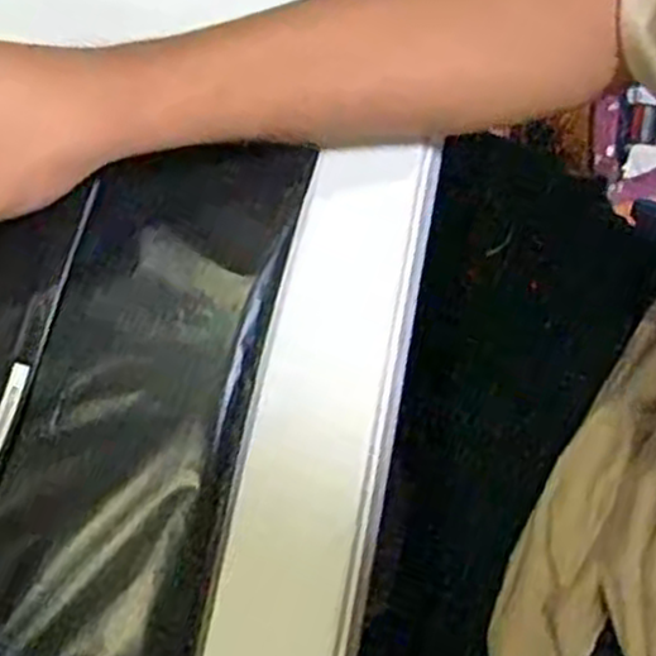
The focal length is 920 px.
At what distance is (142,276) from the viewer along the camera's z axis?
15.65 inches

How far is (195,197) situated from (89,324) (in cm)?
6.9

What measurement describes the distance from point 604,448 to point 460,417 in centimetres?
14.7

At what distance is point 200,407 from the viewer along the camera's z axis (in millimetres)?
393

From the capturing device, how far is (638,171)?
815 mm

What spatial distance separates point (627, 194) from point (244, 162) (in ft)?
1.608

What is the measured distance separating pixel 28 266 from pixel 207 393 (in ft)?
0.303

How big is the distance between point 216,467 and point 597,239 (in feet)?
1.195

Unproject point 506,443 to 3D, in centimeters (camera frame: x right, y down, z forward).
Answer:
(11.8, 7.3, 62.6)

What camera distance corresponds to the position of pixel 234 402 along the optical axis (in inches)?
15.52

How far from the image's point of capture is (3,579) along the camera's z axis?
369 mm

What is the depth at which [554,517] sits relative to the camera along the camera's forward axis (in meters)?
0.498

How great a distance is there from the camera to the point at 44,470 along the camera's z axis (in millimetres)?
384

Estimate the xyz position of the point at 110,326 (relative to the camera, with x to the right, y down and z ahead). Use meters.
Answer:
(-0.091, -0.002, 0.395)

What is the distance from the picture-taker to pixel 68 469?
38.5cm

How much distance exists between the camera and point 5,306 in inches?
15.29

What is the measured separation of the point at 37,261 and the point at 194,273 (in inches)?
2.57

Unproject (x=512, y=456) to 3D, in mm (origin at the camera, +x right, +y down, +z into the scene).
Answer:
(121, 81, 621)
